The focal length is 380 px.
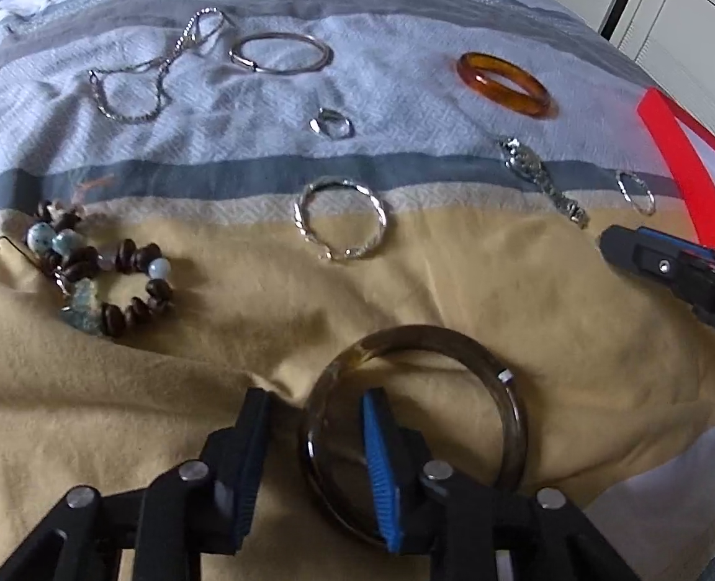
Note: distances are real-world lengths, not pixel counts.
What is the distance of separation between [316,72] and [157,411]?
208 millimetres

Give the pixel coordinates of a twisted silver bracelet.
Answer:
(340, 220)

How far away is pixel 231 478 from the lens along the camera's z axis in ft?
0.230

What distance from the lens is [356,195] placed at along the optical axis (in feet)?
0.530

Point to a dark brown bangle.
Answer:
(496, 378)

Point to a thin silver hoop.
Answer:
(278, 51)

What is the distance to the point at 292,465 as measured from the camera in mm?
97

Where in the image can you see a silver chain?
(149, 67)

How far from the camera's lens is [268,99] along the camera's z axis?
187 mm

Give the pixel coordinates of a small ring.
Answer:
(332, 124)

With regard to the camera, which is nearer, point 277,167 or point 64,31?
point 277,167

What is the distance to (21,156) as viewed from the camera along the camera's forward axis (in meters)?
0.127

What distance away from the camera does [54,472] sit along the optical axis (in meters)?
0.076

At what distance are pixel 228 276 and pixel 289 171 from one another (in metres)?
0.061

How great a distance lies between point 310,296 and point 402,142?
103 millimetres

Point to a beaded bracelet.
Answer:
[98,279]

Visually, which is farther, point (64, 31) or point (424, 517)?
point (64, 31)

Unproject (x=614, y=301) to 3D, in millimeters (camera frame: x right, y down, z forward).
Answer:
(126, 4, 156)

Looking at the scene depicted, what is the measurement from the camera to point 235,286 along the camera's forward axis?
12.4cm

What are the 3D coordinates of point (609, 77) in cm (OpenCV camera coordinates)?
(30.8, -25.0, 32.7)

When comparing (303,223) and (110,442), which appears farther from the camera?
(303,223)

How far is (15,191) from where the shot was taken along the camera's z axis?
4.61 inches

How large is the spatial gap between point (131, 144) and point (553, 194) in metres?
0.220
